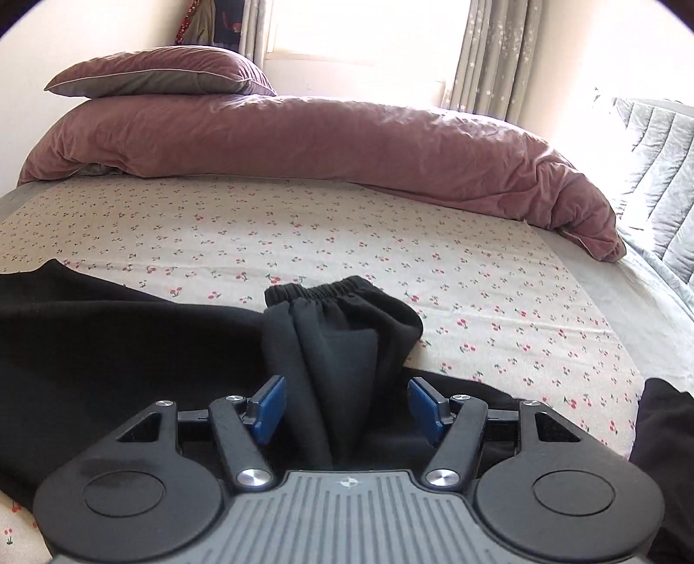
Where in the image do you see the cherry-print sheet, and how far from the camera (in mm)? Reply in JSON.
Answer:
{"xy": [303, 226], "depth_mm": 462}

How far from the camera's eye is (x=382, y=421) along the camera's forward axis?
16.5 centimetres

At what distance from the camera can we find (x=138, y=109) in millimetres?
496

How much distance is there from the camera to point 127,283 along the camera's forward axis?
0.979 ft

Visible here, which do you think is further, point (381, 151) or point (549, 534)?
point (381, 151)

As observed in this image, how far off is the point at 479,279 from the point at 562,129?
1.797m

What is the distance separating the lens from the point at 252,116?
0.528 meters

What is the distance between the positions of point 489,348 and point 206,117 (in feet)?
2.083

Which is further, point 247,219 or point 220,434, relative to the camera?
point 247,219

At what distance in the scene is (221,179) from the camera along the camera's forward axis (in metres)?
0.587

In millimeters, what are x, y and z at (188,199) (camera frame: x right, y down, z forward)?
(-283, -183, 488)

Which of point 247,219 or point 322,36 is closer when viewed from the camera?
point 247,219

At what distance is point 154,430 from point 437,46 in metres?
2.628

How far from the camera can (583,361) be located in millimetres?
313

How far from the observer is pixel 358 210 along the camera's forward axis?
0.548 m

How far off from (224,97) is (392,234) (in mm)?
500

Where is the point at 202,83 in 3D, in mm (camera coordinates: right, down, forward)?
(-336, -498, 539)

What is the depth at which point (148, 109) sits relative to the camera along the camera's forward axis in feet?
1.642

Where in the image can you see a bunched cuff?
(342, 299)
